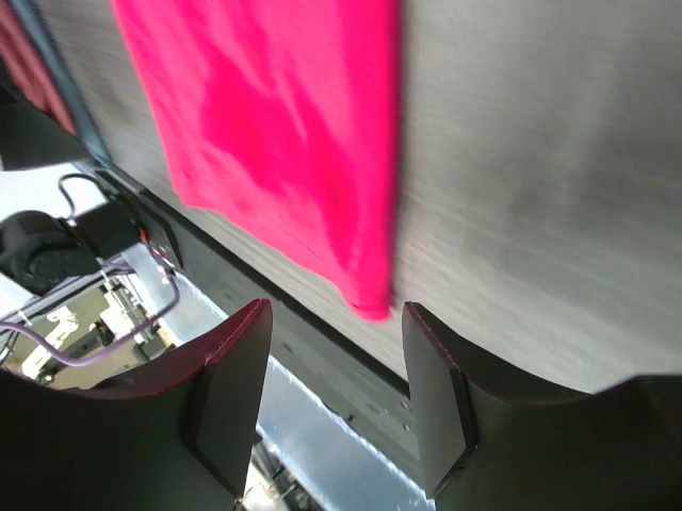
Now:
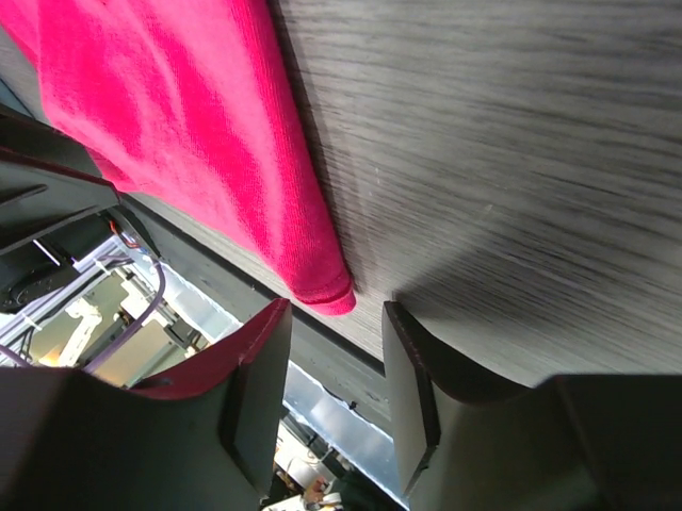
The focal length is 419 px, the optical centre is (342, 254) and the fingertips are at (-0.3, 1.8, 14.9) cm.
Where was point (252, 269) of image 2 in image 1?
[284, 283]
